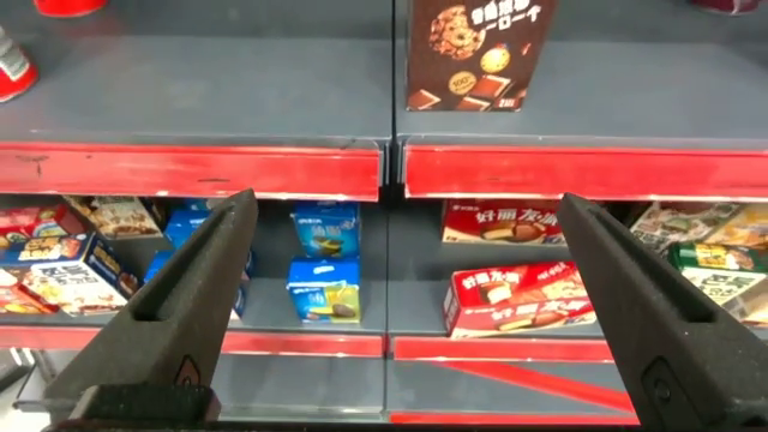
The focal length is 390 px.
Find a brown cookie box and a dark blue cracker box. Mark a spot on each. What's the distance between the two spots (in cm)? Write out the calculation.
Brown cookie box: pixel (478, 37), depth ≈ 24.6 cm
Dark blue cracker box: pixel (324, 280), depth ≈ 51.1 cm
Difference in the image plane ≈ 23.9 cm
Depth difference = 51.1 − 24.6 = 26.5 cm
Total distance = √(difference in the image plane² + depth difference²) = √(23.9² + 26.5²) = 35.7 cm
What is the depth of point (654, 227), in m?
0.591
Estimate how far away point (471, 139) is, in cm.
27.9
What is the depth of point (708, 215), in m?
0.569
